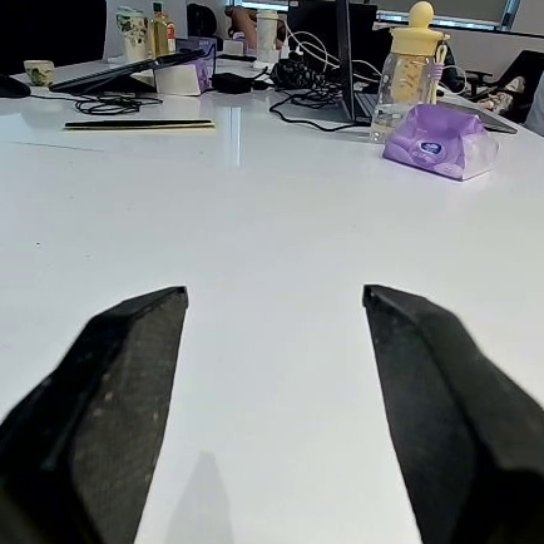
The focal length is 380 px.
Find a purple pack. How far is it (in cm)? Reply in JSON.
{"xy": [441, 142], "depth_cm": 49.4}
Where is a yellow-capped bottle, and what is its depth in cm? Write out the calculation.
Pixel: (411, 69)
Endpoints: (382, 67), (439, 80)
Span in pixels = √((439 - 382)² + (80 - 67)²) = 58 px
True span ≈ 8.4 cm
Depth = focal length · true span / span in pixels = 380 · 8.4 / 58 = 55.0 cm
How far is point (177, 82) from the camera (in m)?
0.787
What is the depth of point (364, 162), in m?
0.538
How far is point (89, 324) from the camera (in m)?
0.072
